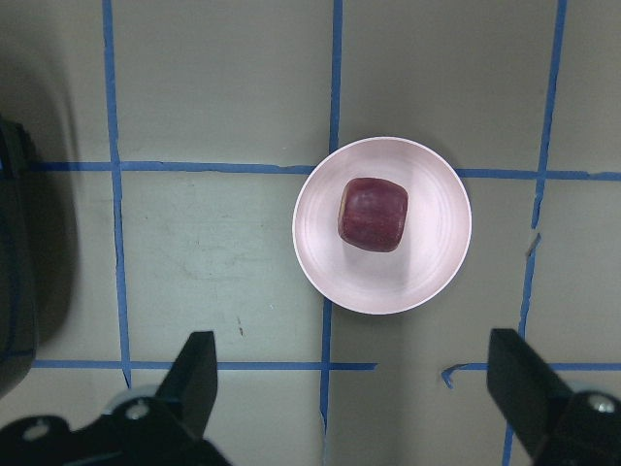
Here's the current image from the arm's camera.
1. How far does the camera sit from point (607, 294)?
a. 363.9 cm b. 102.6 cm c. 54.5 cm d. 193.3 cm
c
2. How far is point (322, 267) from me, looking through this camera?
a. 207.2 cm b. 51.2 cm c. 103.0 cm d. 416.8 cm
b
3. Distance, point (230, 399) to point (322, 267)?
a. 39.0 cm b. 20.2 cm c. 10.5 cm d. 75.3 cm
b
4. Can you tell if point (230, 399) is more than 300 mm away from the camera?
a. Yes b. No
a
